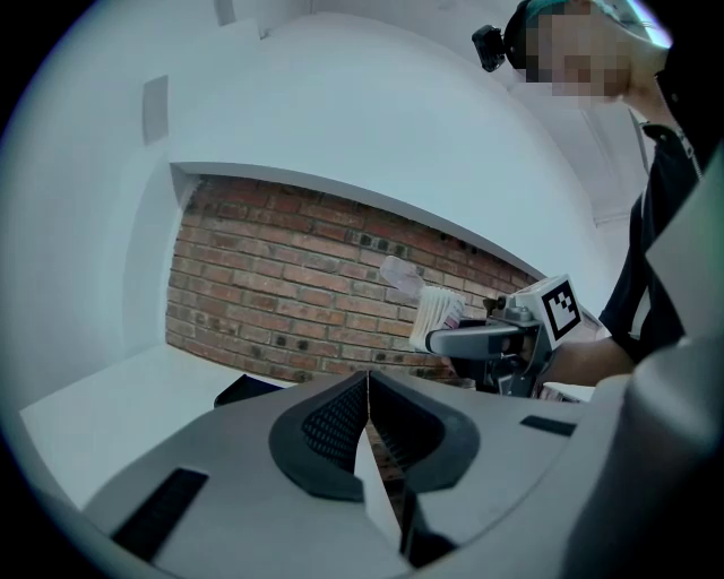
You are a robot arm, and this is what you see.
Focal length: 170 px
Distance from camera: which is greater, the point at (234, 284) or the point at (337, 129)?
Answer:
point at (234, 284)
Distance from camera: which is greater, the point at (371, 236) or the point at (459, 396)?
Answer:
point at (371, 236)
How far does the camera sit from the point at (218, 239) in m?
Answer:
0.488
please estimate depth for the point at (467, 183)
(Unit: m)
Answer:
0.526
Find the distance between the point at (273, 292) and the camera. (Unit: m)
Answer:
0.537
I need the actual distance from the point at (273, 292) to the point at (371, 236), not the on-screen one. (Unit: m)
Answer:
0.396
